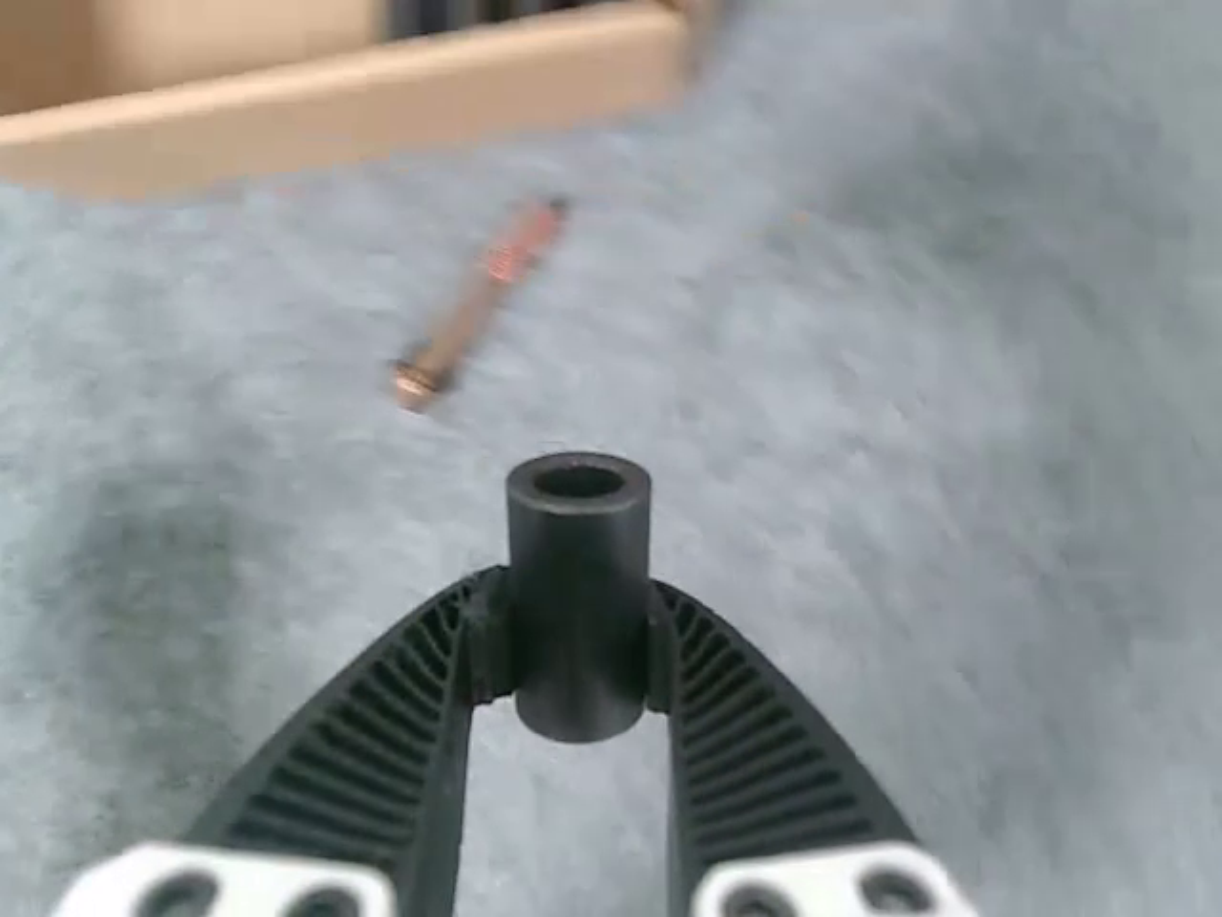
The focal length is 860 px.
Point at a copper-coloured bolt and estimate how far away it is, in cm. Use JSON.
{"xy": [480, 304], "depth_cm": 26.7}
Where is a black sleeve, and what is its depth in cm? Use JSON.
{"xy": [577, 554], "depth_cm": 11.4}
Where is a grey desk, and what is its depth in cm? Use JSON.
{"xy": [995, 383], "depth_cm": 26.1}
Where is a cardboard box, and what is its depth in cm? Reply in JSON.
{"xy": [325, 104], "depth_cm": 21.1}
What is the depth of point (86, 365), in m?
0.280
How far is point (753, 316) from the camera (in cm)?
26.4
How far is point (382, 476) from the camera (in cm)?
27.7
